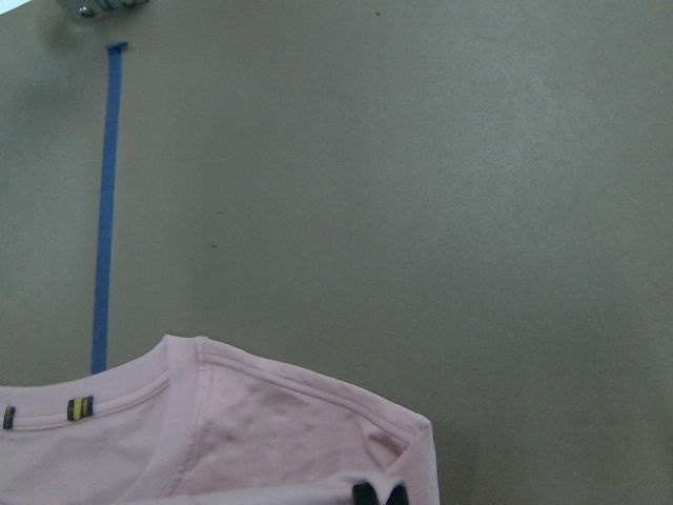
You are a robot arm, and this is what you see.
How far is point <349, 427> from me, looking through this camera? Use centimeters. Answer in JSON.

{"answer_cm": 24.5}

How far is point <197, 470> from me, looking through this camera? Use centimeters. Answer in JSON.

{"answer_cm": 25.7}

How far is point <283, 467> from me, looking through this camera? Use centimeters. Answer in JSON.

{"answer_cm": 24.7}

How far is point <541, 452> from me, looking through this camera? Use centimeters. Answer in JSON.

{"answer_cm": 22.6}

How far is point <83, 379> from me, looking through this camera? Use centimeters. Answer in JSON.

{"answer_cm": 28.7}

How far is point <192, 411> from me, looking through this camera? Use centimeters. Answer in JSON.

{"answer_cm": 26.6}

